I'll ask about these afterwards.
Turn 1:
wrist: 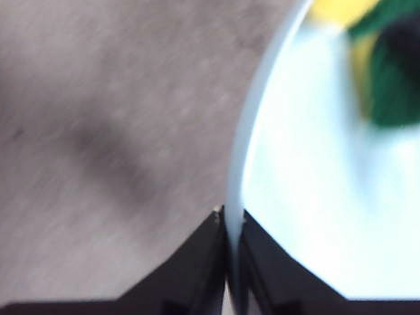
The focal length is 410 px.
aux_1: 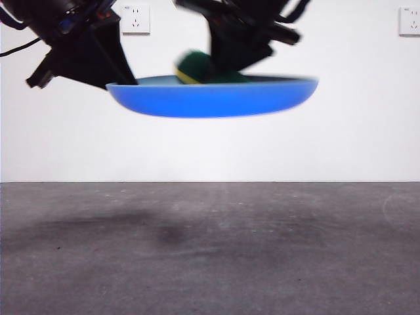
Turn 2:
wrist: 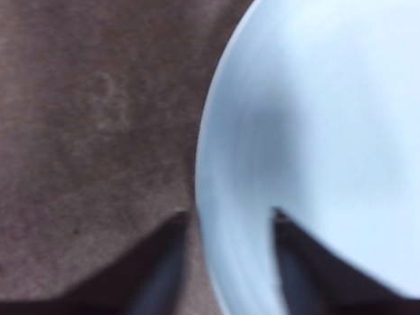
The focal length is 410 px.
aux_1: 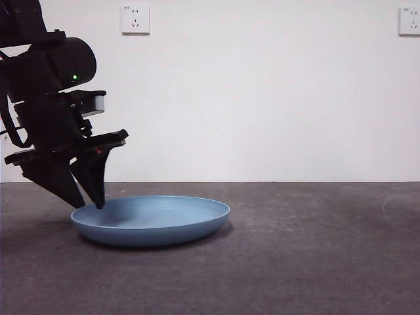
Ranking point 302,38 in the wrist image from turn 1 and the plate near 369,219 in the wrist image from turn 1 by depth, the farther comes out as the plate near 369,219 in the wrist image from turn 1.
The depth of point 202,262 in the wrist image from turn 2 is 16.4 cm.
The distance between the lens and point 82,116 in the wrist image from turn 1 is 28.2 cm.
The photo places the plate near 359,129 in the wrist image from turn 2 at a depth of 16.8 cm.
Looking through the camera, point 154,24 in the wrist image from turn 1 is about 32.7 cm away.
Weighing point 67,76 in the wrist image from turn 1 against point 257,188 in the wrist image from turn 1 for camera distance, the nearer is point 257,188 in the wrist image from turn 1.
